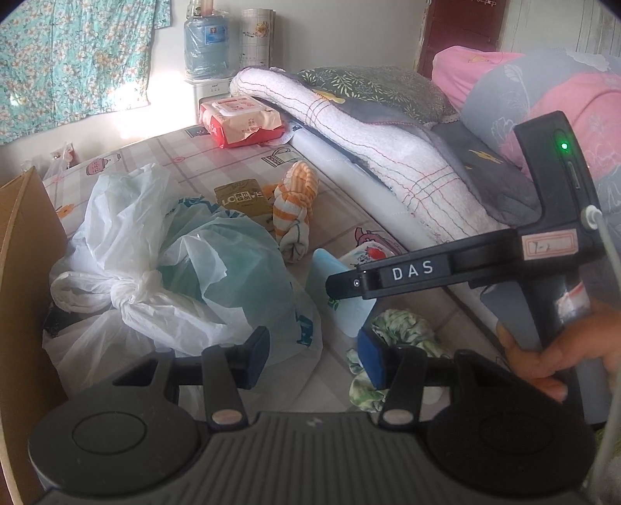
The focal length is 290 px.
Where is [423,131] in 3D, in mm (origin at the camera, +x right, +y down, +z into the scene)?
(142, -173, 330)

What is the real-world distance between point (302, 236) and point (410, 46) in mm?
2916

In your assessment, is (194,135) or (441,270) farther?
(194,135)

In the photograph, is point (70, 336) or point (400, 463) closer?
point (400, 463)

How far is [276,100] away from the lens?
18.71 inches

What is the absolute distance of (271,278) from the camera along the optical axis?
17.8 cm

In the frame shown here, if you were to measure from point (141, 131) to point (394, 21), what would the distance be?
2241mm

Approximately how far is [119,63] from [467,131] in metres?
1.785

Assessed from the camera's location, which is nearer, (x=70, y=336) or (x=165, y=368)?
(x=165, y=368)

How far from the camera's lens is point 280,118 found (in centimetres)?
44.6

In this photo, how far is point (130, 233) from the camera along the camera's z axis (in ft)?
0.475

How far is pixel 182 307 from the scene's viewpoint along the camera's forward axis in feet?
0.452

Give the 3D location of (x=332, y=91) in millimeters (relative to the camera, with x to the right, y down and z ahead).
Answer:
(35, -323, 473)

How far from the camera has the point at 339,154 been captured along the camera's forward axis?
1.325 feet

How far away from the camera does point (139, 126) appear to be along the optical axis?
144.5cm

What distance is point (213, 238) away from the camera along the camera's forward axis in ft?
0.556

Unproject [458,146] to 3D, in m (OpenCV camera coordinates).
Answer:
(0.294, -0.240, 0.501)

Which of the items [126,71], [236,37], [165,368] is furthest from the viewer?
[236,37]

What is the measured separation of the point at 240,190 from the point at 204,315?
20.9 cm

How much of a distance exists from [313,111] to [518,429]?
18.35 inches

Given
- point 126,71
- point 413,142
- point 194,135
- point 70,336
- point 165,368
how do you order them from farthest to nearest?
point 126,71
point 194,135
point 413,142
point 70,336
point 165,368

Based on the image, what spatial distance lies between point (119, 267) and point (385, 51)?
278.0cm

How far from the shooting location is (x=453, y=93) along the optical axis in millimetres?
623
